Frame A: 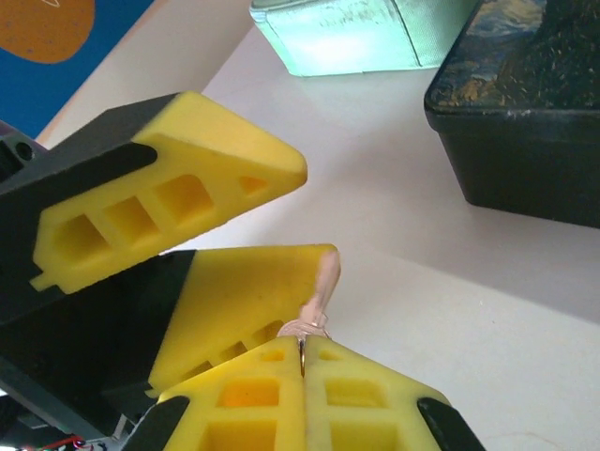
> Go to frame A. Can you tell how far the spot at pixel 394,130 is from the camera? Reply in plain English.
About 12 inches.
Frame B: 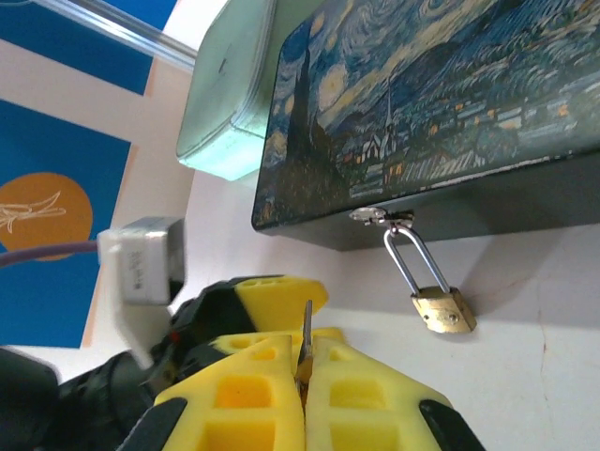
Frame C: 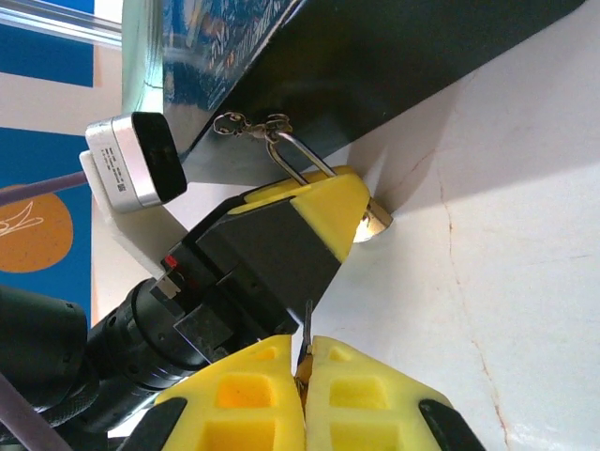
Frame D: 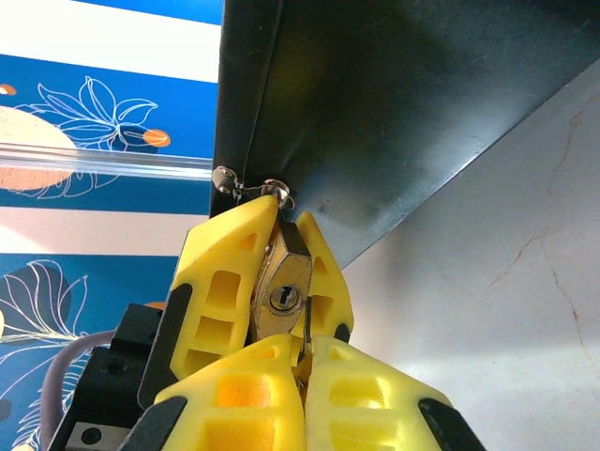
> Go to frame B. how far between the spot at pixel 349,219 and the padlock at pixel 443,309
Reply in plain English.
My estimate is 3 inches.
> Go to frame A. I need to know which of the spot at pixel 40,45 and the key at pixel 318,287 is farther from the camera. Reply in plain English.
My answer is the spot at pixel 40,45.
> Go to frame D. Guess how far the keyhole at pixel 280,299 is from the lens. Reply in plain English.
Looks like 4 inches.
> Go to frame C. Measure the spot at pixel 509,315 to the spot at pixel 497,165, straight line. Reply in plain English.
Best guess: 2 inches.
